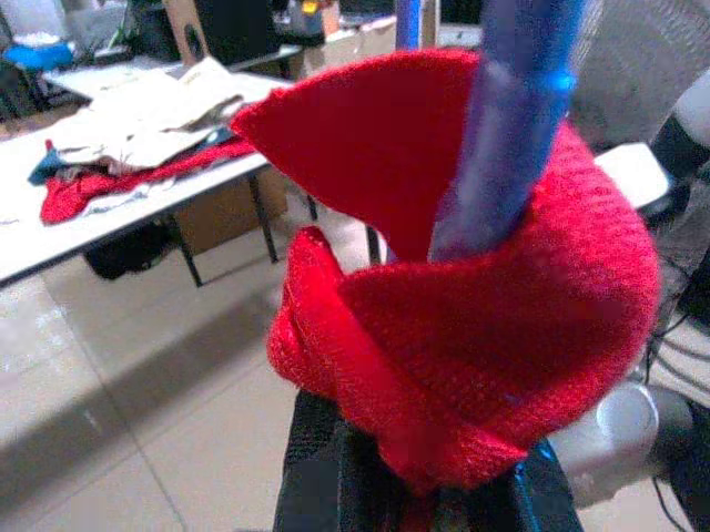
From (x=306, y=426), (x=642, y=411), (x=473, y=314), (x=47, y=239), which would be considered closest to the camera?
(x=473, y=314)

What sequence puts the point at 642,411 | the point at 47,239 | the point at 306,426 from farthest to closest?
the point at 47,239
the point at 642,411
the point at 306,426

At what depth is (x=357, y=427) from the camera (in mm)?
65

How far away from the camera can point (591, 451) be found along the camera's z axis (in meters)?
0.352

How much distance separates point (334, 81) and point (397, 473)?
0.180 feet

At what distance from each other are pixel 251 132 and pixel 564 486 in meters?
0.070

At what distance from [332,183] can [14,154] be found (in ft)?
3.968

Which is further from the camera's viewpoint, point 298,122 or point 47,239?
point 47,239

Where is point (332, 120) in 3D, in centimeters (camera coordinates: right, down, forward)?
(-0.4, -2.1, 6.4)

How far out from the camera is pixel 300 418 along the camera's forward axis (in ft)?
0.258

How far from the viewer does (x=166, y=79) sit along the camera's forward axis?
3.154 ft

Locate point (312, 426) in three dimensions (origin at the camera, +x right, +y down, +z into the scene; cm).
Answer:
(-0.8, 2.7, 7.5)

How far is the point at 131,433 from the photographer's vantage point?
1.128m

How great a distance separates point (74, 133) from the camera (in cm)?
85.0

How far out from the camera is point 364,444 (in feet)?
0.215

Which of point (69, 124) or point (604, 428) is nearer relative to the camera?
point (604, 428)

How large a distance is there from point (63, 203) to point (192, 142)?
0.238 metres

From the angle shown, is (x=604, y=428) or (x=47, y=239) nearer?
(x=604, y=428)

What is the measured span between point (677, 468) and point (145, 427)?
116.0cm

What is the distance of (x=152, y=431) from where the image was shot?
1.131 metres

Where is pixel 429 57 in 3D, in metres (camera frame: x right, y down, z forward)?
(0.009, -0.027, 0.057)

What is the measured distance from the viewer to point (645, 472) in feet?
1.124

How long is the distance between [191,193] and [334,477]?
790mm
